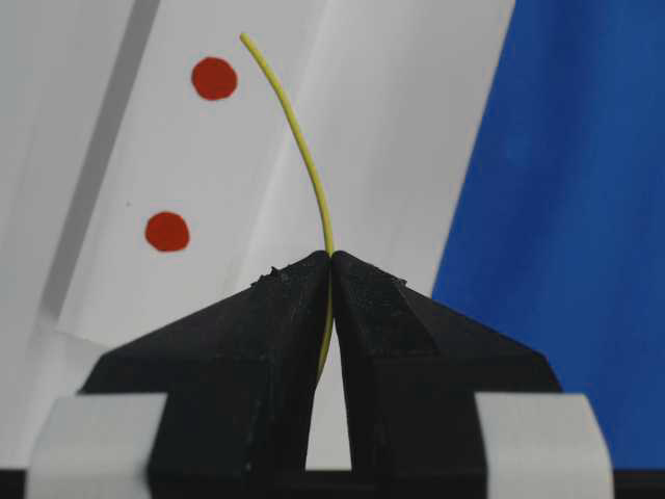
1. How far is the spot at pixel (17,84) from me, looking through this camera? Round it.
about 26 centimetres
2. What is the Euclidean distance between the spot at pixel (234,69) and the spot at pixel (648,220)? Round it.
about 19 centimetres
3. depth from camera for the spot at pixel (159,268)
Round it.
about 25 centimetres
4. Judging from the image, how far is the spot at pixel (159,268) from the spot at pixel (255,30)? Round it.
about 10 centimetres
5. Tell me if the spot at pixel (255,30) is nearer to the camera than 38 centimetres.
yes
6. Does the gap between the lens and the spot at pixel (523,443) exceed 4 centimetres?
yes
